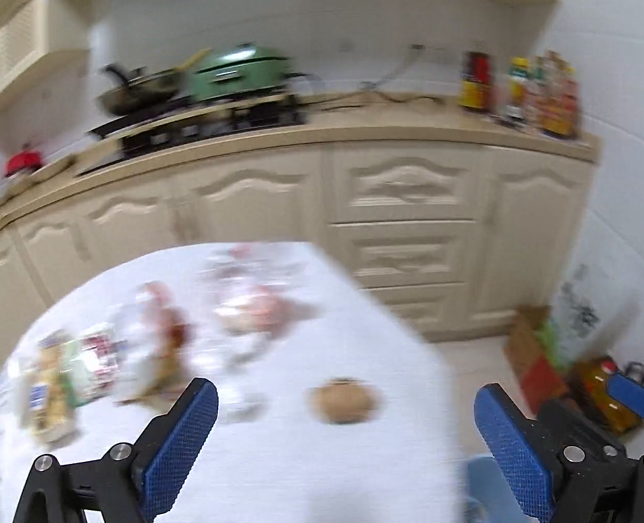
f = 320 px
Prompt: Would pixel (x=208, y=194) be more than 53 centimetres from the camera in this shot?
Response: yes

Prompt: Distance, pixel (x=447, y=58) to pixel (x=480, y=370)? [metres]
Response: about 1.195 metres

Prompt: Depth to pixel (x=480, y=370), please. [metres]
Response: about 1.000 metres

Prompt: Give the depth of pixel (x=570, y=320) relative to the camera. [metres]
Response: about 0.721 metres

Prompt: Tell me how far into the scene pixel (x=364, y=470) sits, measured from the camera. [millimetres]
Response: about 172 millimetres

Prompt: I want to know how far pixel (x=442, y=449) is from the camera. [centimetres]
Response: about 17.7 centimetres

